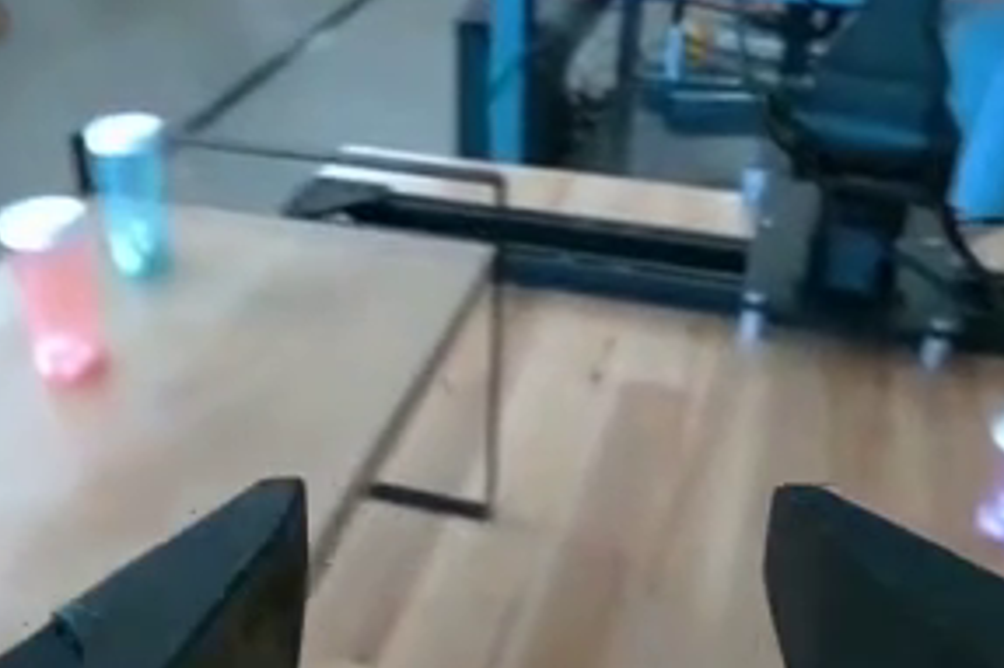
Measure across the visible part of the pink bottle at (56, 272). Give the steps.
Real size ≈ 6.6 cm
Endpoints: (35, 197), (87, 379)
Size in the image = √((87 - 35)² + (379 - 197)²) = 189 px
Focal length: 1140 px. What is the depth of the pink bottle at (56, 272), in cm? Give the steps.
Distance from the camera = focal length · real size / size in the image = 1140 · 6.6 / 189 = 39.8 cm
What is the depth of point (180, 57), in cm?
368.7
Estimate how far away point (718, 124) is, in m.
2.603
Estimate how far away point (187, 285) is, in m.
0.457
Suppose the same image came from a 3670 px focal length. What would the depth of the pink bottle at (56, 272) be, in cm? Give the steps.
Distance from the camera = focal length · real size / size in the image = 3670 · 6.6 / 189 = 128.2 cm
